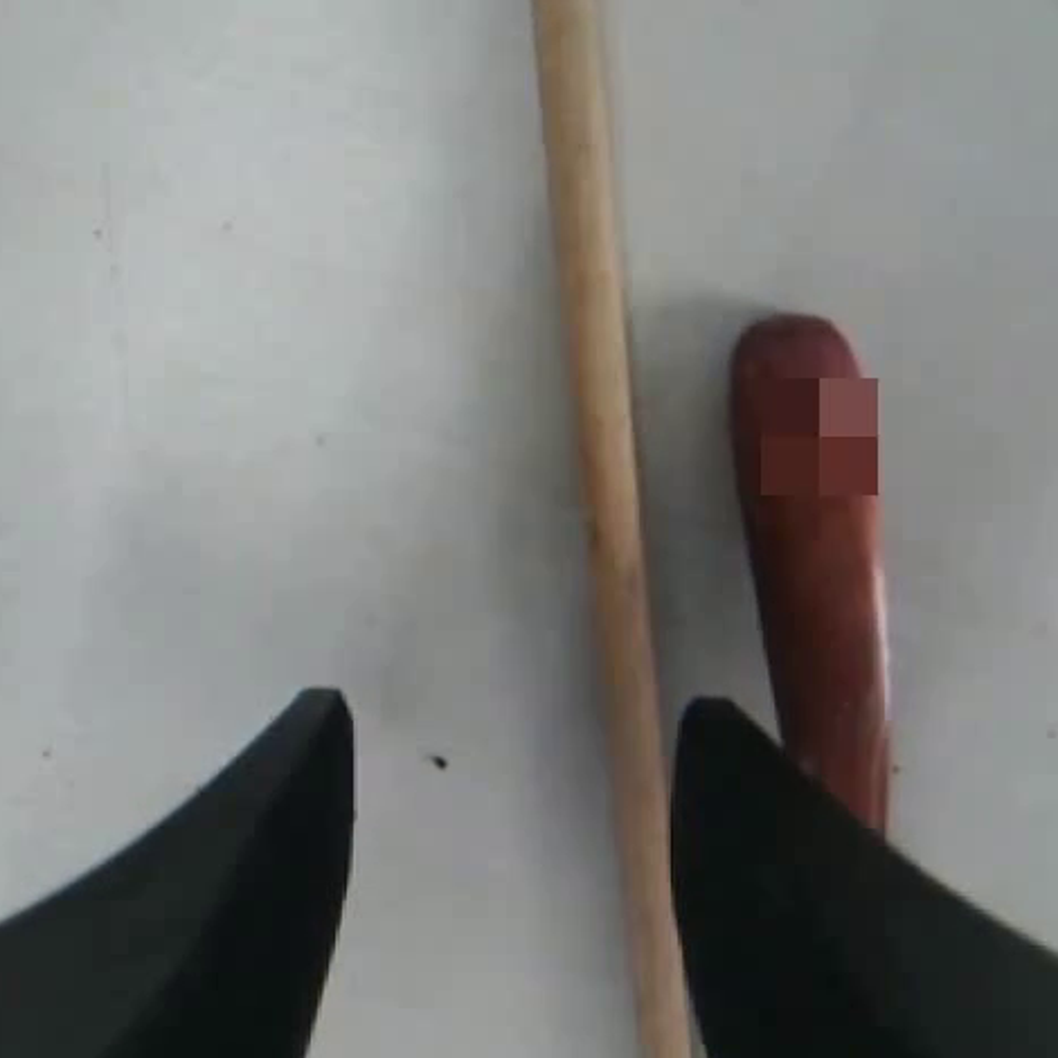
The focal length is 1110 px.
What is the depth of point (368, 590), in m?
0.138
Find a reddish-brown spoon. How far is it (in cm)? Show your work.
Position in the image: (816, 566)
Edges: (752, 576), (883, 570)
Span in the image = √((883 − 752)² + (576 − 570)²) = 131 px
True span ≈ 1.6 cm
Distance from the camera = focal length × true span / span in the image = 1110 × 1.6 / 131 = 13.6 cm
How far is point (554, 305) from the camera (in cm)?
13.0
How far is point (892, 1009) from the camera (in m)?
0.063
